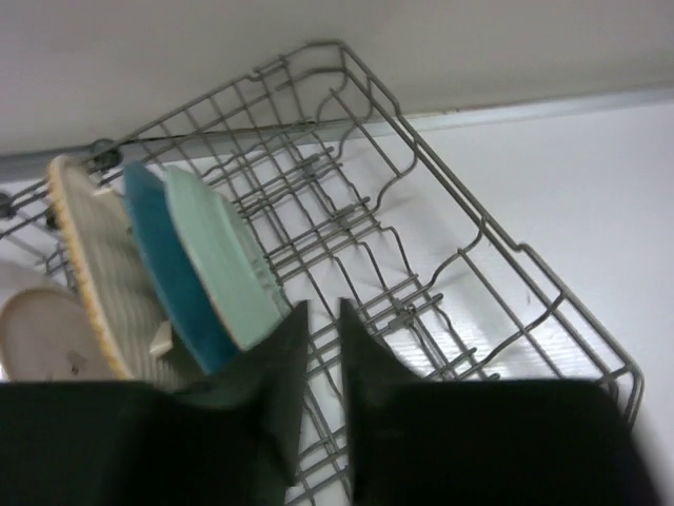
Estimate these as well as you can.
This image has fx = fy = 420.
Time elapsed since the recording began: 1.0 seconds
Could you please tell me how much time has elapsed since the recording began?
1.0 seconds have elapsed since the recording began.

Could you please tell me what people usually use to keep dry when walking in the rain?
An umbrella or a raincoat.

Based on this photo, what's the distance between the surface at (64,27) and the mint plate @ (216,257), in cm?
36.6 centimeters

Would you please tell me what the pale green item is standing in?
The pale green item is standing in a metal wire rack.

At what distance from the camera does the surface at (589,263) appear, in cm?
38.3 centimeters

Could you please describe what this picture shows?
A metal wire rack stands on a white surface with a few plate-like items upright at its left end, and dark gripper fingers are visible at the bottom.

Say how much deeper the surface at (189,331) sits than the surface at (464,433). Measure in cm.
19.2 centimeters

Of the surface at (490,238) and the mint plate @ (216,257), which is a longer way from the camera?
the surface at (490,238)

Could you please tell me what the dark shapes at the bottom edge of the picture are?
They appear to be the fingers of the gripper.

